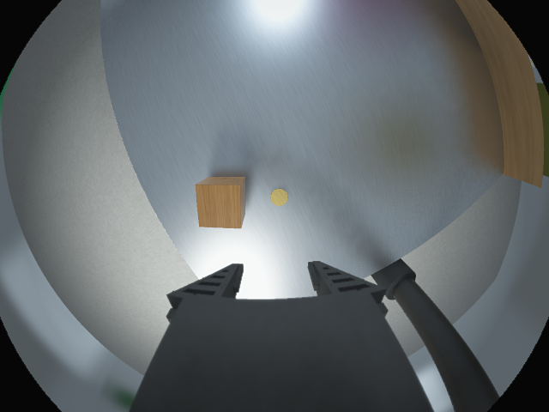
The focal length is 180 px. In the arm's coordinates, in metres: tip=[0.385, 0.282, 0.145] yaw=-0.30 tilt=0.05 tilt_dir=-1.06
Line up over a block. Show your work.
Block: at (221, 202)
Where the gripper would land: (269, 192)
Error right in the picture ≈ -0.057 m
Error up in the picture ≈ 0.003 m
Picture right, in the arm's axes = (cos(yaw), sin(yaw)) = (cos(-0.30), sin(-0.30)) = (0.955, -0.296)
Picture up, in the arm's axes = (-sin(yaw), cos(yaw)) = (0.296, 0.955)
Move = error right · picture right + error up · picture up = -0.057 · (0.955, -0.296) + 0.003 · (0.296, 0.955) = (-0.054, 0.020) m
Goal = tip + move = (0.385, 0.282) + (-0.054, 0.020) = (0.331, 0.302) m
Distance to move = √((-0.054)² + 0.020²) = 0.058 m
Lined up before moving (within 0.02 m)? 0.058 ≥ 0.02, so no
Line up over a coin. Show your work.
Coin: at (279, 196)
Where the gripper would land: (269, 192)
Error right in the picture ≈ 0.014 m
Error up in the picture ≈ -0.007 m
Picture right, in the arm's axes = (cos(yaw), sin(yaw)) = (cos(-0.30), sin(-0.30)) = (0.955, -0.296)
Picture up, in the arm's axes = (-sin(yaw), cos(yaw)) = (0.296, 0.955)
Move = error right · picture right + error up · picture up = 0.014 · (0.955, -0.296) + (-0.007) · (0.296, 0.955) = (0.011, -0.011) m
Goal = tip + move = (0.385, 0.282) + (0.011, -0.011) = (0.396, 0.271) m
Distance to move = √(0.011² + (-0.011)²) = 0.016 m
Lined up before moving (within 0.02 m)? 0.016 < 0.02, so yes
